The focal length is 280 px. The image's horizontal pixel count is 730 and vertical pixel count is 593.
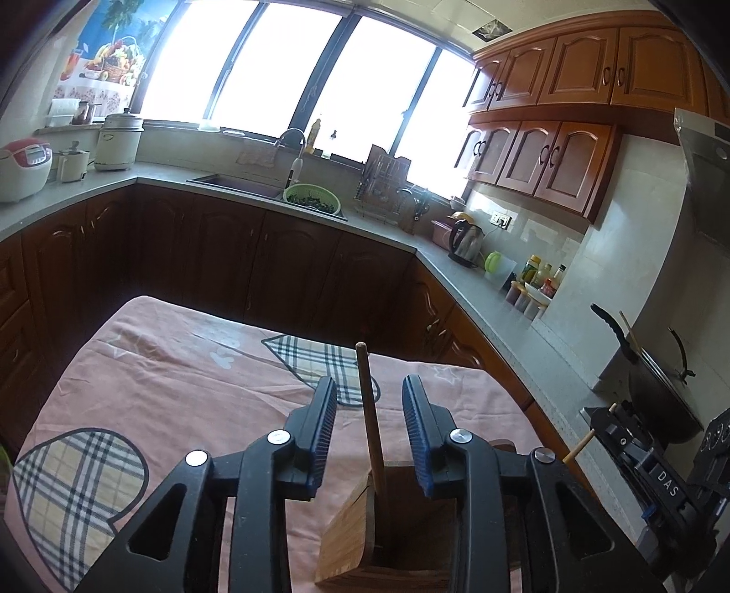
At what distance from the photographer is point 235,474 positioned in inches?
2.53

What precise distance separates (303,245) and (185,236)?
0.580 m

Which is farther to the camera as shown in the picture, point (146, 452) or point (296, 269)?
point (296, 269)

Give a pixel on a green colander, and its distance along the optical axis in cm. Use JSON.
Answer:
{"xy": [313, 193], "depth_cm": 145.9}

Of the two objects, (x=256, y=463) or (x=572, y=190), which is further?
(x=572, y=190)

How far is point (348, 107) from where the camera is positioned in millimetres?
1564

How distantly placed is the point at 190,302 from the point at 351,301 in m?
0.847

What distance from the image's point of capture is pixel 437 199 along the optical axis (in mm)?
1880

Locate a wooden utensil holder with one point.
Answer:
(351,538)

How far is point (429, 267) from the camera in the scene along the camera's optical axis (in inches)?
47.29

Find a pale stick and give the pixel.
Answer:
(590,434)

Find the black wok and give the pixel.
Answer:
(657, 388)

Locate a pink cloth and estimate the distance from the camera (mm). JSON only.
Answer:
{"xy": [182, 388], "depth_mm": 279}

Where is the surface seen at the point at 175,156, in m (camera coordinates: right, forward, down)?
(-1.255, 1.332, -1.028)

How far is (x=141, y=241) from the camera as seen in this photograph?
1033 mm

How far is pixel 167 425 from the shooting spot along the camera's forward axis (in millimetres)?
229

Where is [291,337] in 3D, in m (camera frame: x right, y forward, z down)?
(-0.123, 0.453, 0.040)

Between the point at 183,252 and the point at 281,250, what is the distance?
0.501 metres

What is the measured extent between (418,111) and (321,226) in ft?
4.274

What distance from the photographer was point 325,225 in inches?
47.76

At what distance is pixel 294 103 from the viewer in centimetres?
147.7

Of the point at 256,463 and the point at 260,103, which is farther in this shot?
the point at 260,103
